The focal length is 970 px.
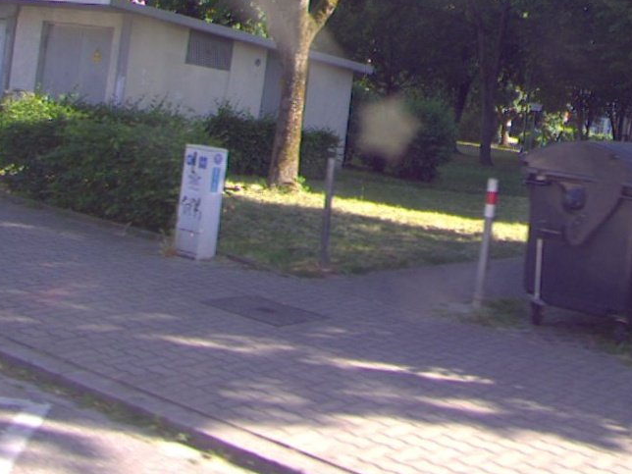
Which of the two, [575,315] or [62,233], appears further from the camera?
[62,233]

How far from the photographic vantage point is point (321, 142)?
19.3 meters

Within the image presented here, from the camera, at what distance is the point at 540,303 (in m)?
7.25

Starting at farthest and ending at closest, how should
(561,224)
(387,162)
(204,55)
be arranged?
1. (387,162)
2. (204,55)
3. (561,224)

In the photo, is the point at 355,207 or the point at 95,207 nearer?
the point at 95,207

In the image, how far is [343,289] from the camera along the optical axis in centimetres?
828

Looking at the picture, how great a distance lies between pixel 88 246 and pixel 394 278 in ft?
8.83

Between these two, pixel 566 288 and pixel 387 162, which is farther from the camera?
pixel 387 162

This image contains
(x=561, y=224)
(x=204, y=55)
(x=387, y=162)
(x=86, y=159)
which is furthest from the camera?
(x=387, y=162)

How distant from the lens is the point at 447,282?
900cm

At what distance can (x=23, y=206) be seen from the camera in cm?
1105

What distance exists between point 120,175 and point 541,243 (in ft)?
15.4

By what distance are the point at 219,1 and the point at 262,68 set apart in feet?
32.9

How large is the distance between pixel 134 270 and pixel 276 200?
4779 mm

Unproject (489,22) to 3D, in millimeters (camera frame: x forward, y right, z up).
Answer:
(37939, 6916, 8298)

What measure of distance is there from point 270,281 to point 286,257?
99 cm

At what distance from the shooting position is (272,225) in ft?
35.7

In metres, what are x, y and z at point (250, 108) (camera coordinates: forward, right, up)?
(20.05, -1.28, 2.52)

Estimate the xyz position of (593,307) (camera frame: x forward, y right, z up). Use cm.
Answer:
(698, 204, -51)

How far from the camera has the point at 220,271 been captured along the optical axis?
27.9ft

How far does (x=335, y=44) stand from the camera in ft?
133

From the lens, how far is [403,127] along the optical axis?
21.9m

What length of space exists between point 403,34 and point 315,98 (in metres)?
20.9
